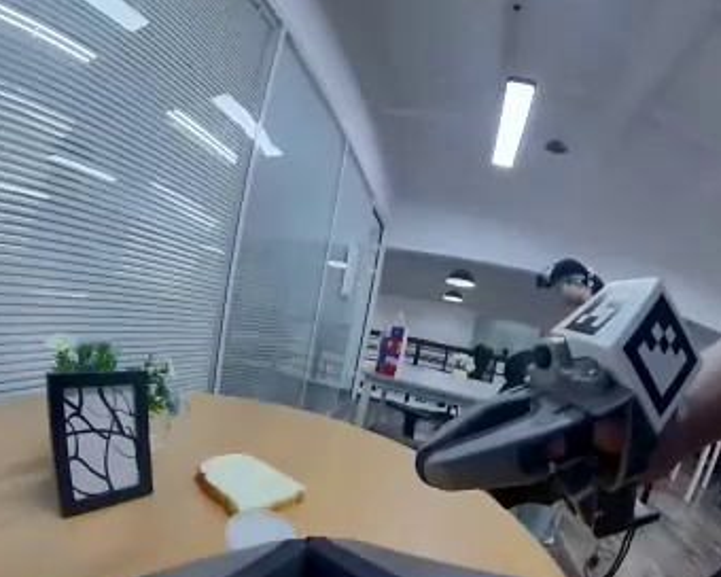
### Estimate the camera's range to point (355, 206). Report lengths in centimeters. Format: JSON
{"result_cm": 297}

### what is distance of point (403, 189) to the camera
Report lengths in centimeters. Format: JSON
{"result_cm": 445}

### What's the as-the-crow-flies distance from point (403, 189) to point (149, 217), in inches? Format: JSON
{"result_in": 156}

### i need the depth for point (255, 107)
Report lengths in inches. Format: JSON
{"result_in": 53}

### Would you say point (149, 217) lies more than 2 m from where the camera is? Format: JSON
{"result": false}

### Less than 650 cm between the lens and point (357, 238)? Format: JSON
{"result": true}

